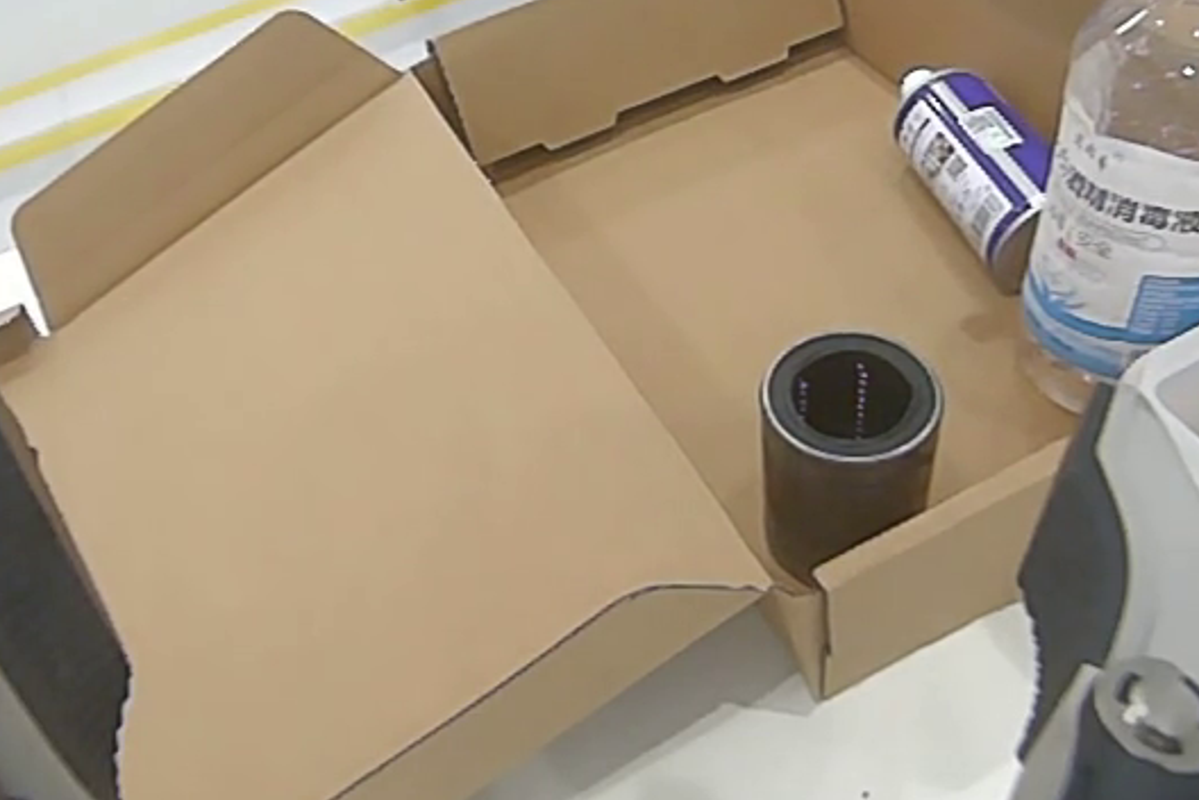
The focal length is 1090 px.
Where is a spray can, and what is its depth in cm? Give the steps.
Position in the image: (968, 160)
Endpoints: (937, 201), (1032, 127)
Size in the image = sqrt((1032 - 937)^2 + (201 - 127)^2) = 120 px
Real size: about 4.5 cm
Depth = focal length * real size / size in the image = 1090 * 4.5 / 120 = 40.9 cm
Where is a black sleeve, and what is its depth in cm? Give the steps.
Position in the image: (848, 444)
Endpoints: (761, 457), (934, 457)
Size in the image = 934 - 761 = 173 px
Real size: about 4.7 cm
Depth = focal length * real size / size in the image = 1090 * 4.7 / 173 = 29.6 cm
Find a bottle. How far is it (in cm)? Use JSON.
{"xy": [1168, 132], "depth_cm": 28.8}
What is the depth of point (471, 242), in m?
0.405
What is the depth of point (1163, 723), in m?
0.080
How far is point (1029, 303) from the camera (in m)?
0.367
